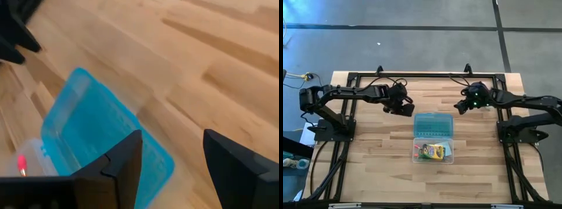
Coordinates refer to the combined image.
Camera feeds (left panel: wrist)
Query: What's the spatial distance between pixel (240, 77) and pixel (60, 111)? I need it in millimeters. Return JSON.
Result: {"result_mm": 292}
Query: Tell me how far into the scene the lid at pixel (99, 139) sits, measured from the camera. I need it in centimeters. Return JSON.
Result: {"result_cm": 29.0}
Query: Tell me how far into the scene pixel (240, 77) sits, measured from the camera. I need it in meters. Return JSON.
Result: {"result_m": 0.206}
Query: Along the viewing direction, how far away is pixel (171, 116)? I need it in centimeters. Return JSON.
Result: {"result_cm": 23.9}
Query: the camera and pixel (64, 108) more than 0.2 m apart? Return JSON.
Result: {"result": true}
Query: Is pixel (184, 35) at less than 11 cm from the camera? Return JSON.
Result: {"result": false}
